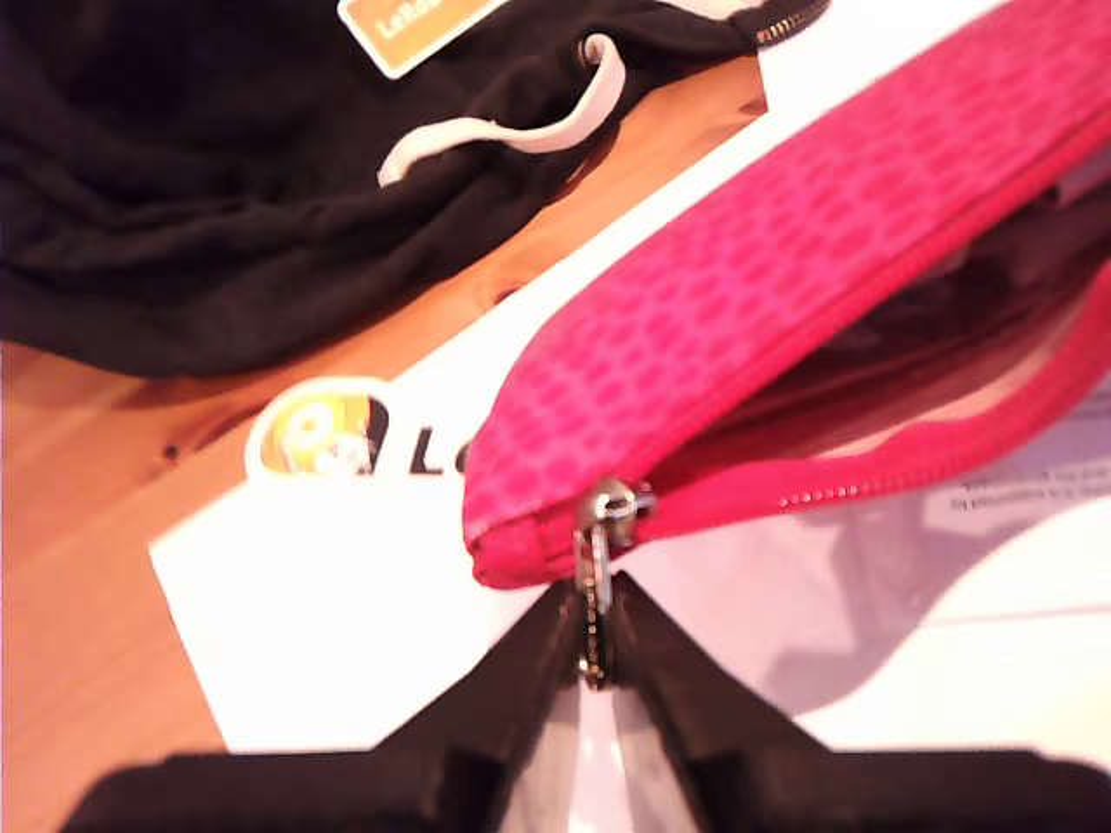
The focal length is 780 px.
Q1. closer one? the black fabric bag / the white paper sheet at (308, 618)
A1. white paper sheet

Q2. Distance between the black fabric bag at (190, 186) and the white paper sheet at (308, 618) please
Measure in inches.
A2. 6.6

